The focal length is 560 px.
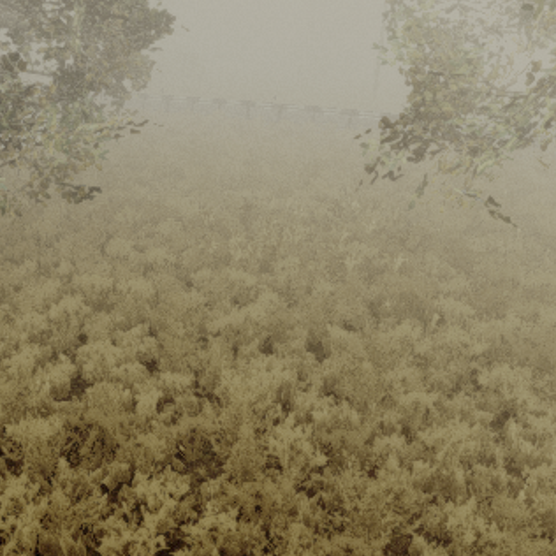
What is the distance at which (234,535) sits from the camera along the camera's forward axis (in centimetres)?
460

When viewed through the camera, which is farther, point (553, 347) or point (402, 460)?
point (553, 347)

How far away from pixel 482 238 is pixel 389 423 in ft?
22.2

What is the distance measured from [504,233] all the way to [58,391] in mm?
10177

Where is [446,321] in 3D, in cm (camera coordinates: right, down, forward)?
(249, 68, 897)

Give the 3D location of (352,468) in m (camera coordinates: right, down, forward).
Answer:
(0.69, 1.85, 5.48)

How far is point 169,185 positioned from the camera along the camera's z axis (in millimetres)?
16143

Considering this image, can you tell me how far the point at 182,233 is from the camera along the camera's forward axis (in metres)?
11.6

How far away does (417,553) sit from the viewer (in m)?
4.83

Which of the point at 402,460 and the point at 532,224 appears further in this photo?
the point at 532,224

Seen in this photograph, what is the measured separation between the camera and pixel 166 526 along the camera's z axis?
489 centimetres

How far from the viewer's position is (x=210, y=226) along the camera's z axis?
39.8 feet

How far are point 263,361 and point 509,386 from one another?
293cm

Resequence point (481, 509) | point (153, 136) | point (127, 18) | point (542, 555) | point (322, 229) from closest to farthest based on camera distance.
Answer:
point (542, 555), point (481, 509), point (127, 18), point (322, 229), point (153, 136)

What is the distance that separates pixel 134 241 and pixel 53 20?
435 cm

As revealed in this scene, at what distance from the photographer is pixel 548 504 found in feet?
17.1

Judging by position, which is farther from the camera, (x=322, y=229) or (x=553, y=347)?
(x=322, y=229)

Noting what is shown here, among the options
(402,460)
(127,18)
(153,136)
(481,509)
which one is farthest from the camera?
(153,136)

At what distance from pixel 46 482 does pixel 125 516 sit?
81cm

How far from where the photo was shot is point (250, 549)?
4.78 metres

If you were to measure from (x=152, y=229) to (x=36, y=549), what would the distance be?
8.35 m

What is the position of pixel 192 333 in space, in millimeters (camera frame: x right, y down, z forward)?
(-1287, 826, 8136)
